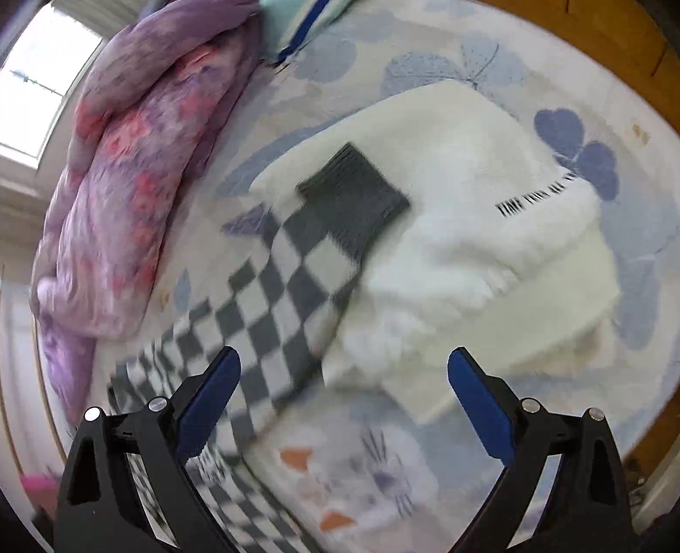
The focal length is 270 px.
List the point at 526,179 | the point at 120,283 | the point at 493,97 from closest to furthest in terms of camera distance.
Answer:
1. the point at 526,179
2. the point at 493,97
3. the point at 120,283

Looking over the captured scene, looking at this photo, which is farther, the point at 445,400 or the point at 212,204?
the point at 212,204

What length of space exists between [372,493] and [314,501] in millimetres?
83

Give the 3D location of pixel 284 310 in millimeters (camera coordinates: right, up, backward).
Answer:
(-61, -38, -290)

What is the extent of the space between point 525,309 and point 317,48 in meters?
0.517

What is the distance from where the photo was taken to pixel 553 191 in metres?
0.157

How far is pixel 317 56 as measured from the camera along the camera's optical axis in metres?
0.355

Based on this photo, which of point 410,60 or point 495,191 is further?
point 410,60

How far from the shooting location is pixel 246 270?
1.106ft

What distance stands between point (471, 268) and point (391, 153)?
12.6 centimetres

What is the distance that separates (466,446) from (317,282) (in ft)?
0.768

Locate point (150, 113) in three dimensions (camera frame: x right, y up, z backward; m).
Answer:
(-0.317, 0.271, -0.298)

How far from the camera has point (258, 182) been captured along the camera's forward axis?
0.277 metres

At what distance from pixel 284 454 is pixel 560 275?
0.348 metres

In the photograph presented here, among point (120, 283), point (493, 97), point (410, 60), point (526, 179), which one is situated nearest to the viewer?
point (526, 179)

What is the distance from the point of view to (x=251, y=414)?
29.1cm

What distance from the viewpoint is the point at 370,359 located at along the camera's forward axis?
8.93 inches

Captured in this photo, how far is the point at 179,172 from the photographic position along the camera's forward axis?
0.369 m

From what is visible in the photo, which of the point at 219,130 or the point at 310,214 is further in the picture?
the point at 219,130

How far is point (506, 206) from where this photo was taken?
169 millimetres

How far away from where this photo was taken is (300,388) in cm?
27.8

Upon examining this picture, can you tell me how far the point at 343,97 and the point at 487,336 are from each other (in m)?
0.354

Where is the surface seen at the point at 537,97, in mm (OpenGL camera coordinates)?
(255, 231, -214)
